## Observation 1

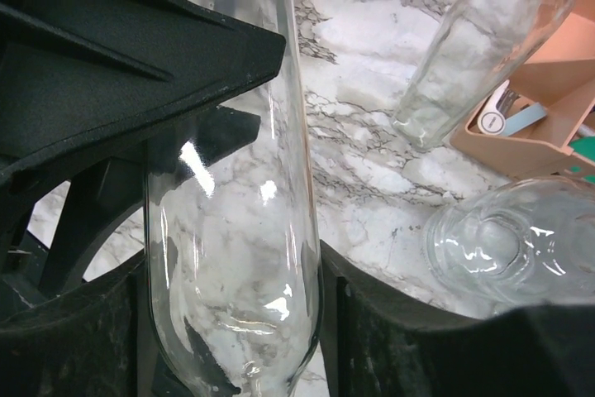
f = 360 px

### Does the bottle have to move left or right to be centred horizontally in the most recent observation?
Left.

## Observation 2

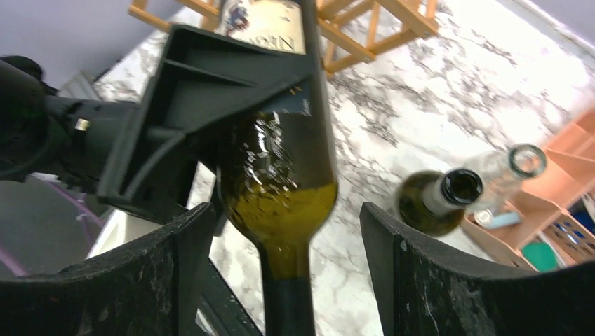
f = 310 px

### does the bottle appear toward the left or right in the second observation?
Right.

